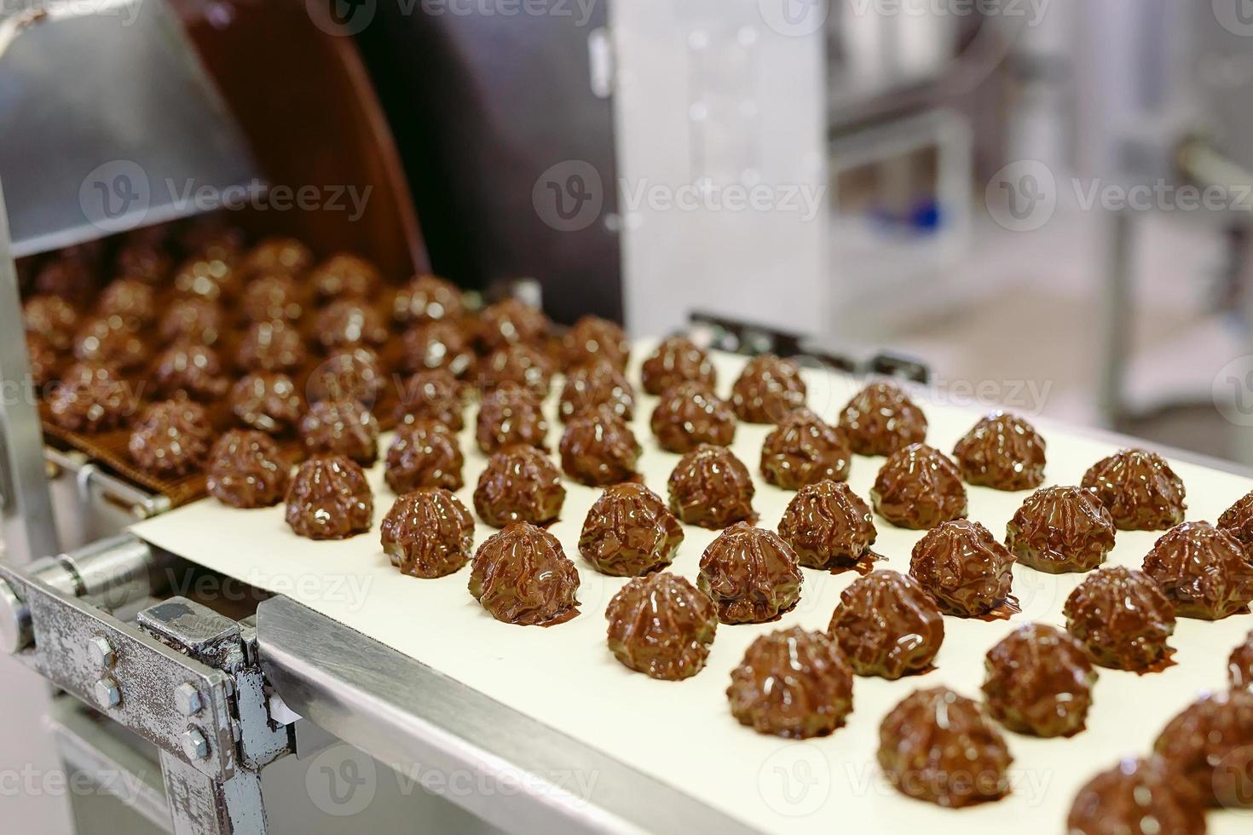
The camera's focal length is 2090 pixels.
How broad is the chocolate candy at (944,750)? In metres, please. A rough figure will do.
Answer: ~0.04 meters
